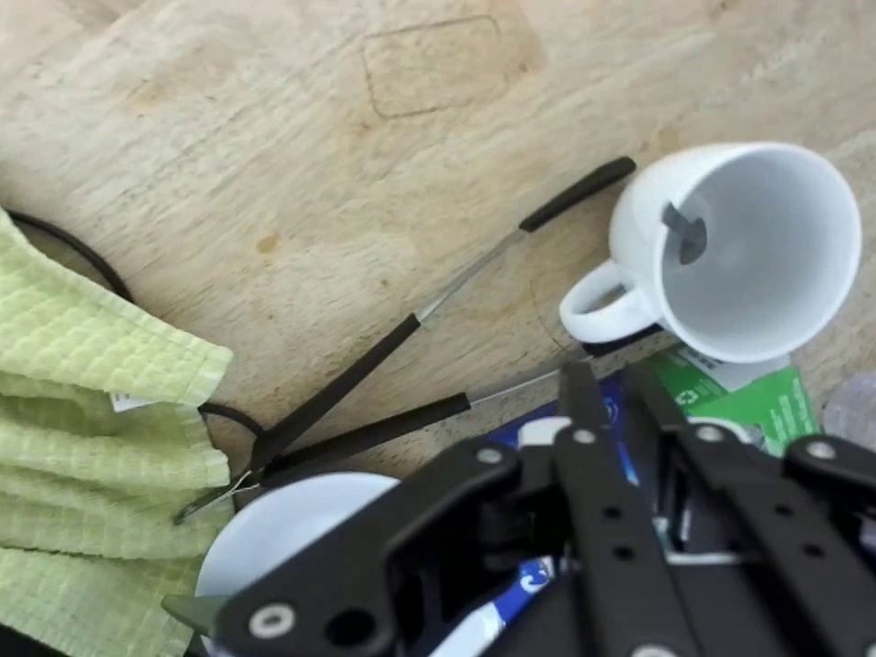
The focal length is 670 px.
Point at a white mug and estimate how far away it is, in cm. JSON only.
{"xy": [728, 270], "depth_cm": 36.3}
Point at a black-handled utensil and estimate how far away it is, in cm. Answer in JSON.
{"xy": [275, 441], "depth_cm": 36.9}
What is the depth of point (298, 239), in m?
0.363
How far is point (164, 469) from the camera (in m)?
0.355
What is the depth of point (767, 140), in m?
0.386
